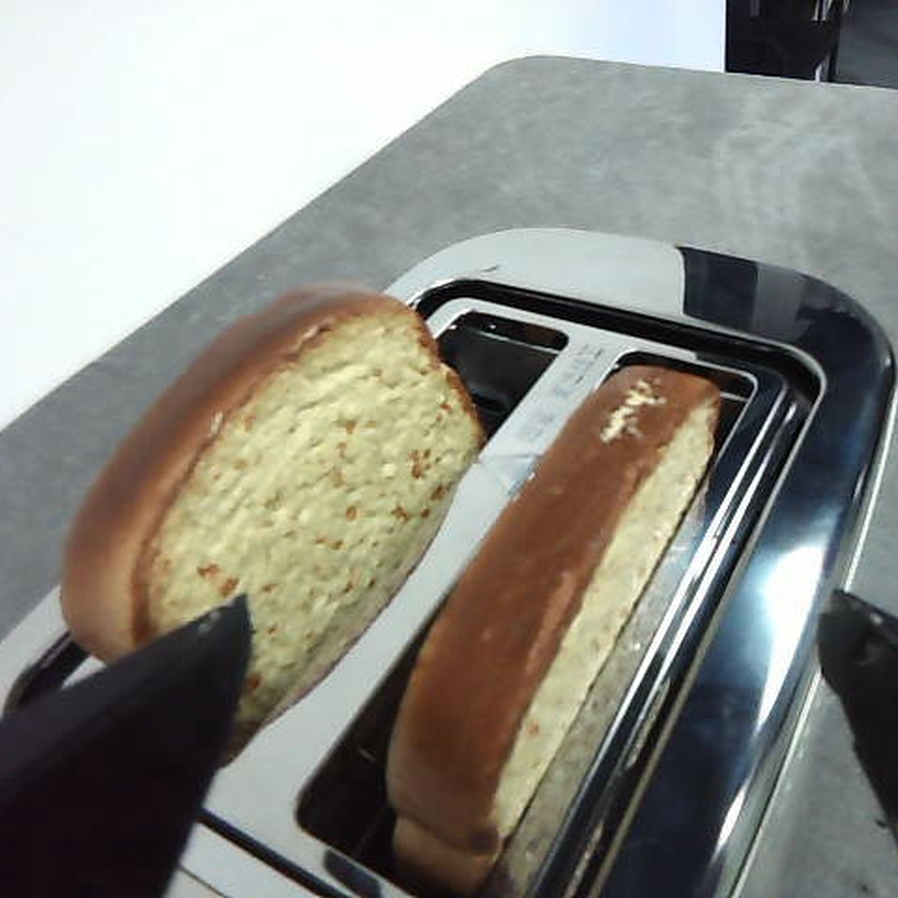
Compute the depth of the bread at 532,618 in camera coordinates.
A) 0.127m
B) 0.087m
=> A
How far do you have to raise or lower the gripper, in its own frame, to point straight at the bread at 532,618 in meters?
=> up: 0.003m
